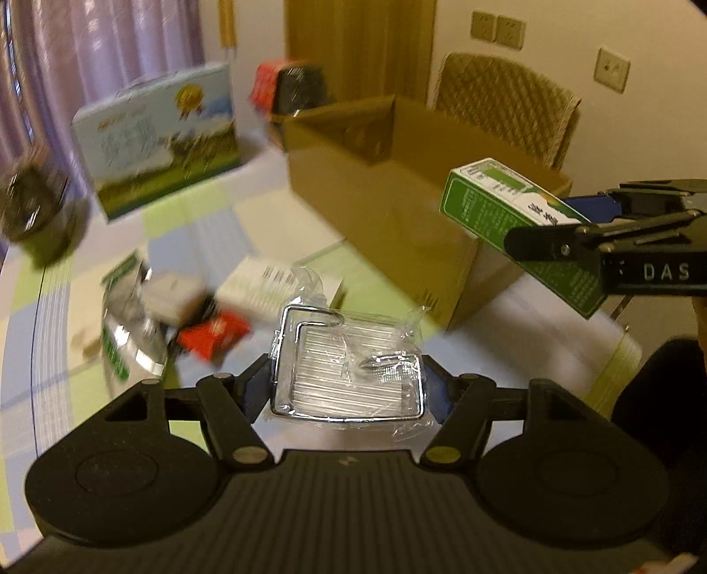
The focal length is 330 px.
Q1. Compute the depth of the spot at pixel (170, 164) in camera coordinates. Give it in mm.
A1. about 477 millimeters

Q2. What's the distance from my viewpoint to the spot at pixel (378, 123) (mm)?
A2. about 511 millimeters

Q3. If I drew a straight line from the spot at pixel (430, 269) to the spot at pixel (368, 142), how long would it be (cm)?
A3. about 32.4 centimeters

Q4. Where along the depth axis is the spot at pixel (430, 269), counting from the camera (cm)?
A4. about 30.1 centimeters

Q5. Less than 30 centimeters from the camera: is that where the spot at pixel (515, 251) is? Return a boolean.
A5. true

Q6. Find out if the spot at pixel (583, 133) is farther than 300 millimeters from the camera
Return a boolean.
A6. true

